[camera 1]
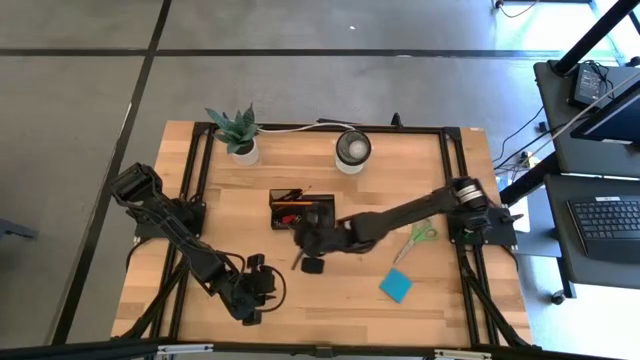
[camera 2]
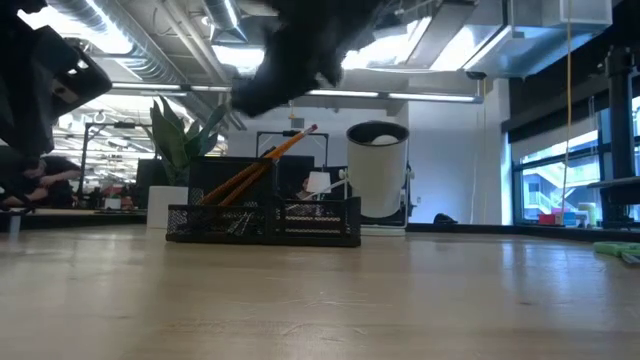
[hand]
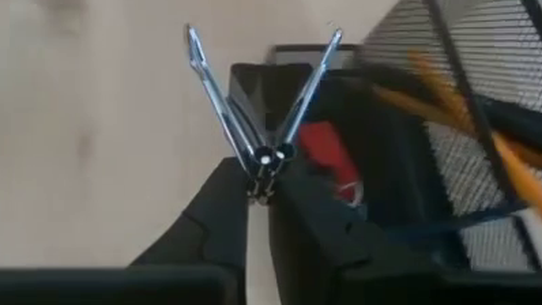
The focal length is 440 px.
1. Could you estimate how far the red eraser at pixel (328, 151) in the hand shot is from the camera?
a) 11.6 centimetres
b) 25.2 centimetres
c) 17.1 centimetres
b) 25.2 centimetres
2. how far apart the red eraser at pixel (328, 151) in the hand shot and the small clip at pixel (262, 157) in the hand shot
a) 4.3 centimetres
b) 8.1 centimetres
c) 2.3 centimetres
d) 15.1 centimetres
d) 15.1 centimetres
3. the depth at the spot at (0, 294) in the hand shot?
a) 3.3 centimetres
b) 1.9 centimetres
a) 3.3 centimetres
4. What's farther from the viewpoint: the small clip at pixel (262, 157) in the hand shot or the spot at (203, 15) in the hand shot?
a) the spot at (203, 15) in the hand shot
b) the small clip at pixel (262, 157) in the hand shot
a) the spot at (203, 15) in the hand shot
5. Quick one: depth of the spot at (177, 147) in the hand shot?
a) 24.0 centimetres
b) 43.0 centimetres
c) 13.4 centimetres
a) 24.0 centimetres
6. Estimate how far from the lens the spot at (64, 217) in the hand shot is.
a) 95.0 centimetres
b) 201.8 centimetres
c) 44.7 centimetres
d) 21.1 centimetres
d) 21.1 centimetres
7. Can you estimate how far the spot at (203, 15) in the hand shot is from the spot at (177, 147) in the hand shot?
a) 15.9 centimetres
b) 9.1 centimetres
b) 9.1 centimetres
